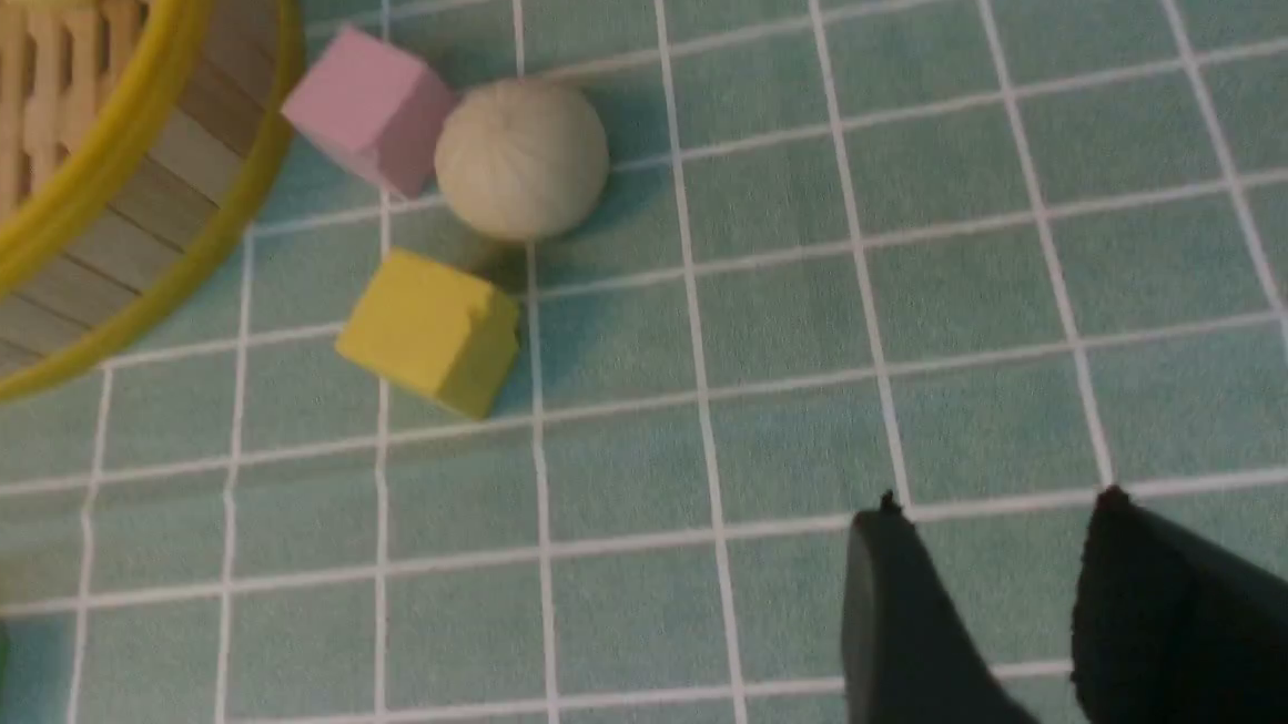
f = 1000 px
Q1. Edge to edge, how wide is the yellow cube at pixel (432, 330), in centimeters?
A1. The yellow cube at pixel (432, 330): about 4.7 centimeters.

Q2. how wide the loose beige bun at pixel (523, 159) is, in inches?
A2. 2.0 inches, roughly.

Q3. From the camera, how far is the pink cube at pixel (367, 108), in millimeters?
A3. It's about 305 millimeters away.

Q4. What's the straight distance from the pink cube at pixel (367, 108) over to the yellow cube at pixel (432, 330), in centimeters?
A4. Estimated: 8.0 centimeters.

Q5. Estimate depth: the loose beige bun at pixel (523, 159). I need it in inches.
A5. Looks like 11.2 inches.

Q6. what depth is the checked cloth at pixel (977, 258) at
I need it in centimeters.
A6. I'd say 27.7 centimeters.

